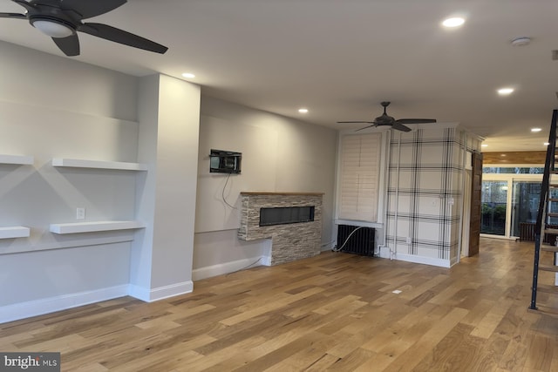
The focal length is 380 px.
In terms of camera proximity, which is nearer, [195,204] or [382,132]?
[195,204]

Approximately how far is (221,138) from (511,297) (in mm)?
4339

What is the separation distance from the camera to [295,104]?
18.2ft

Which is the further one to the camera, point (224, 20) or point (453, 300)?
point (453, 300)

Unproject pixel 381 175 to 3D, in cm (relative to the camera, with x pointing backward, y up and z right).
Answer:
(-735, 20, 197)

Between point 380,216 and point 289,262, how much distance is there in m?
2.09

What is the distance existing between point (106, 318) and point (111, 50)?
2514 millimetres

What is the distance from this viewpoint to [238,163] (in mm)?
5555

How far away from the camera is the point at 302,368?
278 cm

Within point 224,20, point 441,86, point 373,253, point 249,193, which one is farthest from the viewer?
point 373,253

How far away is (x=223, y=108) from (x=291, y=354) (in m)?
3.55

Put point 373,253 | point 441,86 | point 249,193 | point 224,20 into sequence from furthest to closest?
1. point 373,253
2. point 249,193
3. point 441,86
4. point 224,20

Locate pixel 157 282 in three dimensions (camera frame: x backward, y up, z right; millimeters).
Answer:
(-4238, -1074, -1350)

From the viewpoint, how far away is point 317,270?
5957 mm

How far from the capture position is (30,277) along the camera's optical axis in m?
3.58

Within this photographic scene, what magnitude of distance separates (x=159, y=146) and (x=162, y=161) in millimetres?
166

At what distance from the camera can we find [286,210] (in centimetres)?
642

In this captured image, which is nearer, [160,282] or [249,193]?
[160,282]

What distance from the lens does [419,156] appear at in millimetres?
6941

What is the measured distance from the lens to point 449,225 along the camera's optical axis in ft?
21.6

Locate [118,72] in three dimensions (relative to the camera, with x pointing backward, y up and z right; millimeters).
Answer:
(-4238, 1258, -1785)

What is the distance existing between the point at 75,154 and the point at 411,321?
3.80 m

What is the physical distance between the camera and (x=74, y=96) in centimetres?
388
